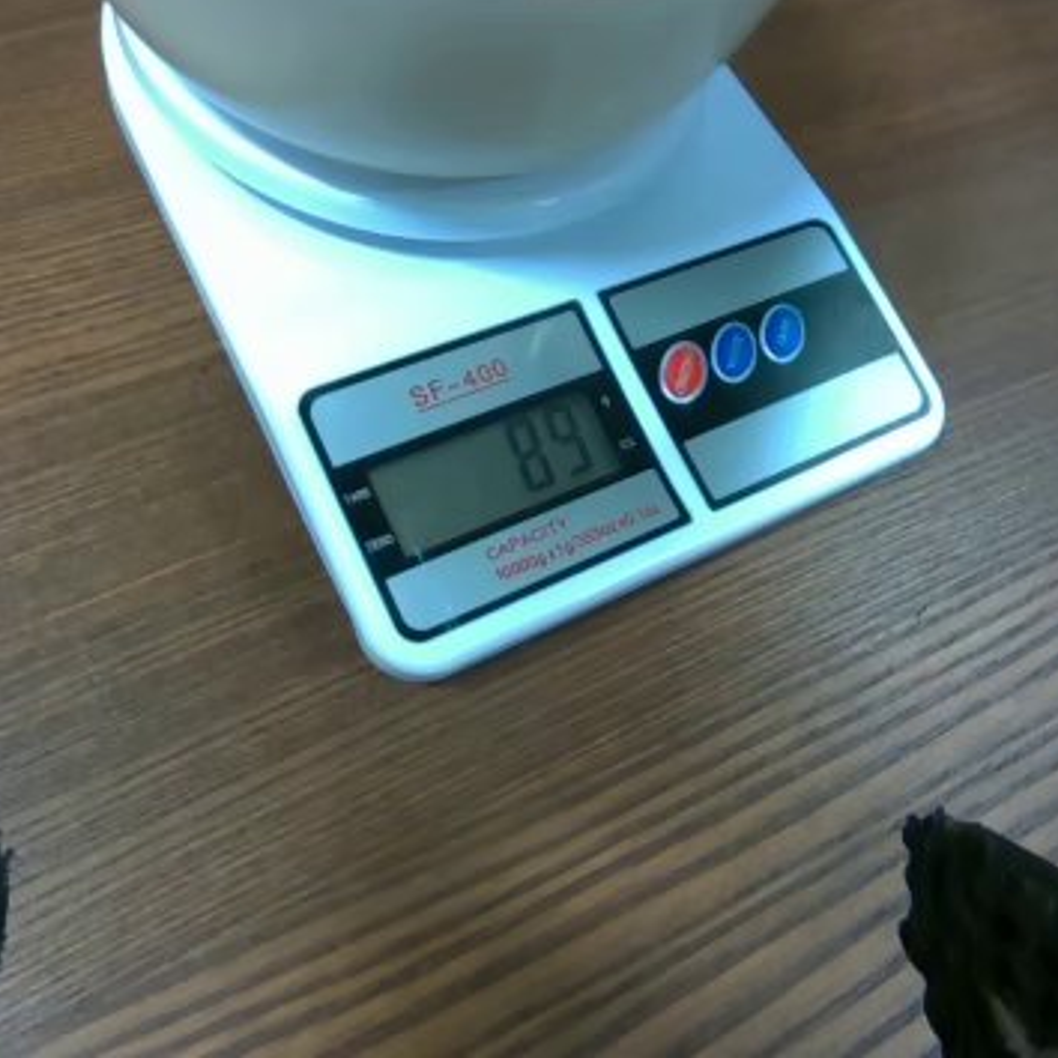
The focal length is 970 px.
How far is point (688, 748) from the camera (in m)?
0.208
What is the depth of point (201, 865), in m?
0.182
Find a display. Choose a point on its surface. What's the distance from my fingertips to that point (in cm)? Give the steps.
Where the fingertips would meet: pixel (467, 866), depth ≈ 9.5 cm
Display: pixel (479, 476), depth ≈ 20.1 cm
Ahead = object depth - fingertip depth = 20.1 - 9.5 = 10.6 cm
Right of the fingertips ≈ 0.2 cm
Down from the fingertips ≈ -4.3 cm
Straight-line distance = sqrt(ahead^2 + right^2 + down^2) = sqrt(10.6^2 + 0.2^2 + (-4.3)^2) = 11.4 cm
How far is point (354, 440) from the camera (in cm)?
19.7
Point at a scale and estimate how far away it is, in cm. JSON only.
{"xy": [578, 360], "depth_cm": 21.4}
